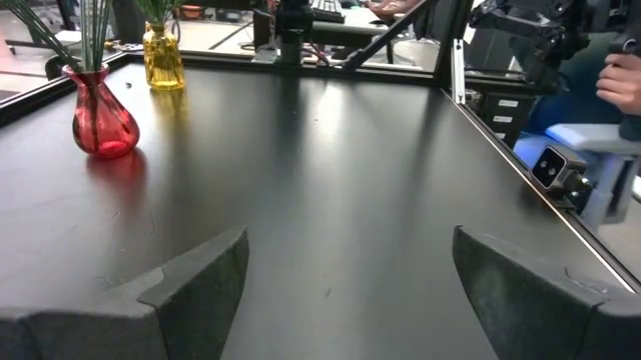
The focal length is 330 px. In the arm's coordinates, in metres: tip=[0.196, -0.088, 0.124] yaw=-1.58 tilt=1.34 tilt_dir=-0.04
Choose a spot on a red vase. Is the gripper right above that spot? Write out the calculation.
Red vase: at (103, 123)
Where the gripper would land: below the picture
Gap right in the picture: about -0.254 m
Gap up in the picture: about 0.267 m
Picture right, in the arm's axes = (cos(yaw), sin(yaw)) = (cos(-1.58), sin(-1.58)) = (-0.009, -1.000)
Picture up, in the arm's axes = (-sin(yaw), cos(yaw)) = (1.000, -0.009)
Move = gap right * picture right + gap up * picture up = -0.254 * (-0.009, -1.000) + 0.267 * (1.000, -0.009) = (0.269, 0.252) m
Target = tip + move = (0.196, -0.088) + (0.269, 0.252) = (0.465, 0.164) m
Length of the move = sqrt(0.269^2 + 0.252^2) = 0.369 m
Lined up (within 0.02 m)? 0.369 >= 0.02, so no
